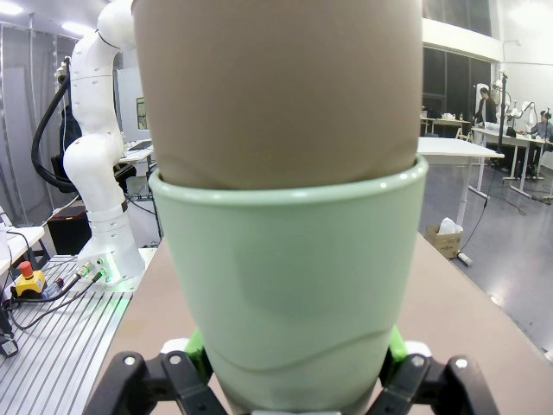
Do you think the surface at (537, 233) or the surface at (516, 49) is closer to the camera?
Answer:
surface at (537, 233)
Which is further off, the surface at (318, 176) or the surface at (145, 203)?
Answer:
surface at (145, 203)
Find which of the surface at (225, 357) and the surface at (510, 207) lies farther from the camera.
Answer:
surface at (510, 207)
